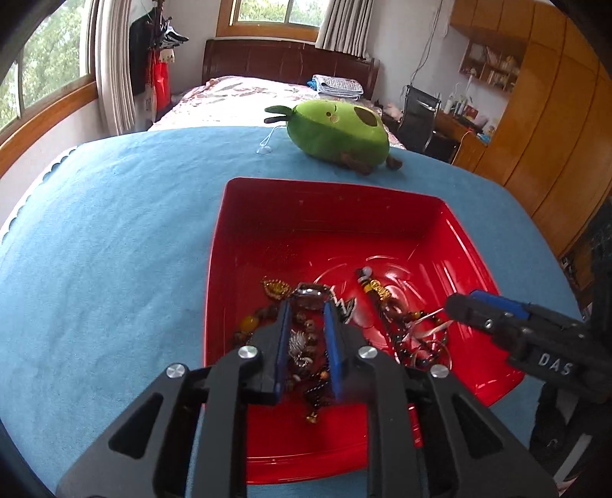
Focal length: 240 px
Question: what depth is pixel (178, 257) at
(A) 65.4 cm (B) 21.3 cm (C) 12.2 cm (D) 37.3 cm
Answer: (B)

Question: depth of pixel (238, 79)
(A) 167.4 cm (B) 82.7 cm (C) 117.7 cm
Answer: (A)

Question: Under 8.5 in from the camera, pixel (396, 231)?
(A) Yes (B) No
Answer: (B)

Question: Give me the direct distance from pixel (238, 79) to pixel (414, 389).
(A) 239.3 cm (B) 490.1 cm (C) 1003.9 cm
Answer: (A)

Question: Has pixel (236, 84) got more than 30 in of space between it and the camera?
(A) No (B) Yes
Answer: (B)

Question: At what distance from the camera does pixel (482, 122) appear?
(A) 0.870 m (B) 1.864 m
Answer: (B)

